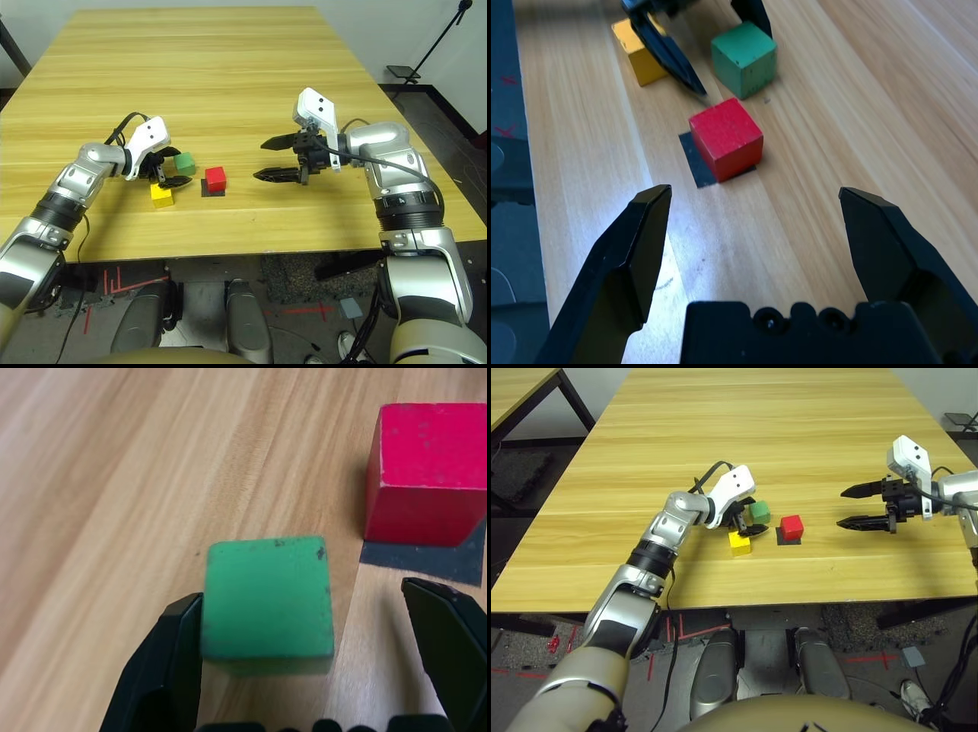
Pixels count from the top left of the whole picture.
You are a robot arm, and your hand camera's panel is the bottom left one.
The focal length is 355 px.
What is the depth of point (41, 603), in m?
0.167
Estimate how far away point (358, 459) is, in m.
0.178
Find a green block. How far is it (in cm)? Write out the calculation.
Position in the image: (268, 602)
Endpoints: (202, 607), (330, 604)
Size in pixels = sqrt((330 - 202)**2 + (607 - 604)**2) = 128 px
Physical size ~ 4.1 cm
Distance = focal length * physical size / size in pixels = 355 * 4.1 / 128 = 11.4 cm
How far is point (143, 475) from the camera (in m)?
0.191
